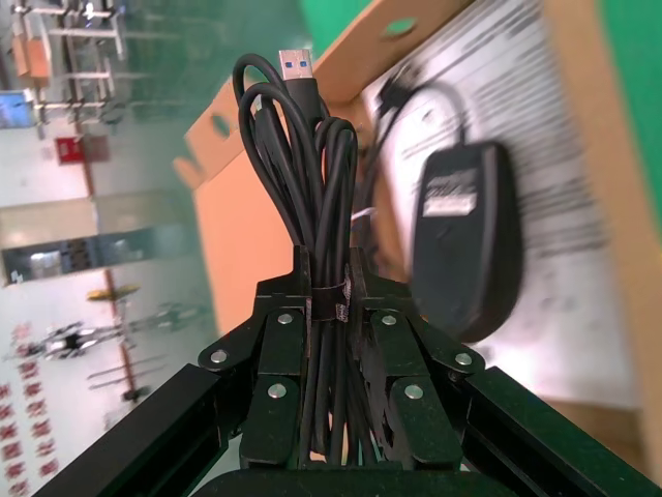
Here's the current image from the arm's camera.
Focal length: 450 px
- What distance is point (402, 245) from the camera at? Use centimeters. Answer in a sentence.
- Seen from the camera, point (402, 245) lies at a depth of 29.4 centimeters.
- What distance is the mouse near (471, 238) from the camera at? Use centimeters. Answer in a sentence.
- Seen from the camera, the mouse near (471, 238) lies at a depth of 23.4 centimeters.
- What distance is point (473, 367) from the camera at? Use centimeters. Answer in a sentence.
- Seen from the camera, point (473, 367) lies at a depth of 10.8 centimeters.
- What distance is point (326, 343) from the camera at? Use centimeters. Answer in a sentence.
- Seen from the camera, point (326, 343) lies at a depth of 15.6 centimeters.
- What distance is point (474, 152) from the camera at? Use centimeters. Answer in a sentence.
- Seen from the camera, point (474, 152) lies at a depth of 22.7 centimeters.
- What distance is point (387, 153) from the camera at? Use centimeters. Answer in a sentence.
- Seen from the camera, point (387, 153) lies at a depth of 29.1 centimeters.
